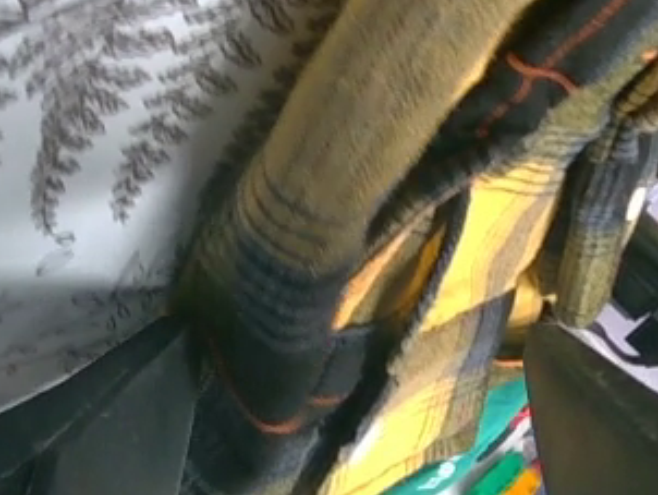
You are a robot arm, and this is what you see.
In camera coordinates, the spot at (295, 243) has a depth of 0.119 m.
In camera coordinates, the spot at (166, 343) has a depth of 0.131 m.
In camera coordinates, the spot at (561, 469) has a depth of 0.124 m.
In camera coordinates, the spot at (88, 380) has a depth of 0.110 m.
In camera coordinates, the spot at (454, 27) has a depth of 0.099 m.
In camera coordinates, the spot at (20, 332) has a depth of 0.120 m.
